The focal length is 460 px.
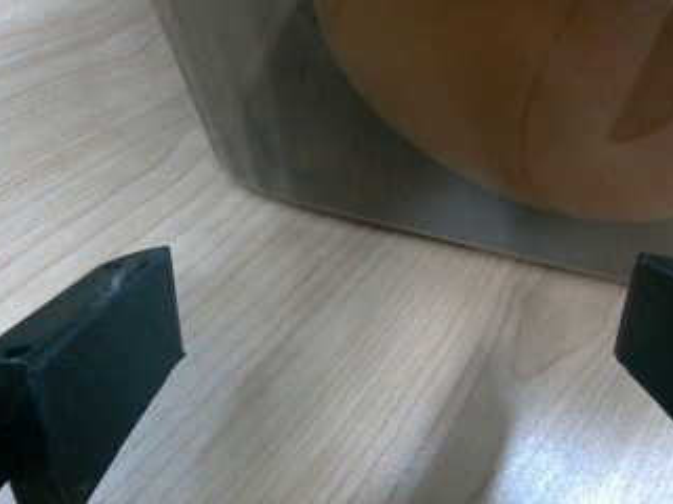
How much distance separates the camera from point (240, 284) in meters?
0.13

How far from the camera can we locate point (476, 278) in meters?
0.14

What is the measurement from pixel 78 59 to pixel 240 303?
12.1 cm

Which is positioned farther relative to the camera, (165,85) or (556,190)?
(165,85)

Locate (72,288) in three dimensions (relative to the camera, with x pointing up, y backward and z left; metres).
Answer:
(-0.006, -0.074, 0.042)

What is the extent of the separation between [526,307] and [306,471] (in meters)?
0.08

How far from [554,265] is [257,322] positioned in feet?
0.30

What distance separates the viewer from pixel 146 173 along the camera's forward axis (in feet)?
0.49

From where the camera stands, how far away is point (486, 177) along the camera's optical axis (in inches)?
4.45

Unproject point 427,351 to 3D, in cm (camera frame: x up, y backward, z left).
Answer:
(-2.8, -12.5, -2.5)

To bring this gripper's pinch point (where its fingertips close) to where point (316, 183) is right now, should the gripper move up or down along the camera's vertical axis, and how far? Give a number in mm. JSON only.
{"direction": "up", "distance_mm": 27}

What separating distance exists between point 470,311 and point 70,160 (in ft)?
0.45

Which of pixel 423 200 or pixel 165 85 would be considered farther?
pixel 165 85

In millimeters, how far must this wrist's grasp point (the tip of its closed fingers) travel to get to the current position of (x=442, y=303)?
27

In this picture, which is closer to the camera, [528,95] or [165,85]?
[528,95]

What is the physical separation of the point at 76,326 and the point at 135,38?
15.9 centimetres

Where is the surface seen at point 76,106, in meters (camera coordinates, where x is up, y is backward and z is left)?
(0.052, -0.164, 0.091)

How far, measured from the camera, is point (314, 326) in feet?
0.42

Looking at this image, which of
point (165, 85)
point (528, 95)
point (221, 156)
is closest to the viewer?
point (528, 95)

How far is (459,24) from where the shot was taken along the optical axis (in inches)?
3.29

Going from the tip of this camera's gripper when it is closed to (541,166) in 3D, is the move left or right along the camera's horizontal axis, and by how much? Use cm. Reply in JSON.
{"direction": "right", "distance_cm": 3.4}

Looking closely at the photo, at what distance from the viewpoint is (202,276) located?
13.4cm

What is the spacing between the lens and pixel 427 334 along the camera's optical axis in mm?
128

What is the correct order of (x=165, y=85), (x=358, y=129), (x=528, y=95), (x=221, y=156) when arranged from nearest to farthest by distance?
(x=528, y=95)
(x=358, y=129)
(x=221, y=156)
(x=165, y=85)

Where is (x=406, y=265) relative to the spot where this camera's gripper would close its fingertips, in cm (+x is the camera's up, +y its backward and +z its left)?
(0.3, -2.6, -0.7)

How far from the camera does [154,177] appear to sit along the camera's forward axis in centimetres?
15.0
